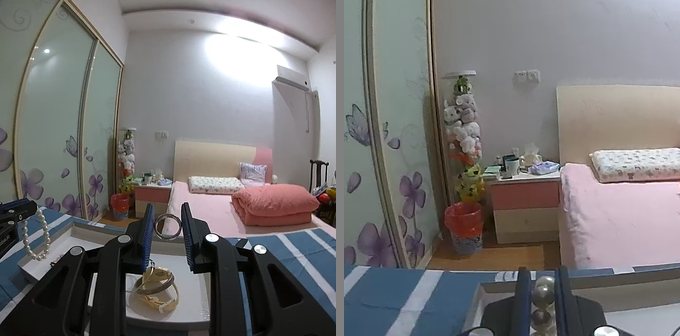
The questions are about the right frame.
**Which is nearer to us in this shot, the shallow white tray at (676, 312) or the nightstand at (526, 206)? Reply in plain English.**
The shallow white tray is in front.

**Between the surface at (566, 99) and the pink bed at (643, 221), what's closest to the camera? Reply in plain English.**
The pink bed at (643, 221) sits closer.

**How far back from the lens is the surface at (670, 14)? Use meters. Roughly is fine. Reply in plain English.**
Its depth is about 1.9 m.

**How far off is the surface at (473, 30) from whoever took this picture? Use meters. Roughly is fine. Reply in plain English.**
Close to 2.1 m.

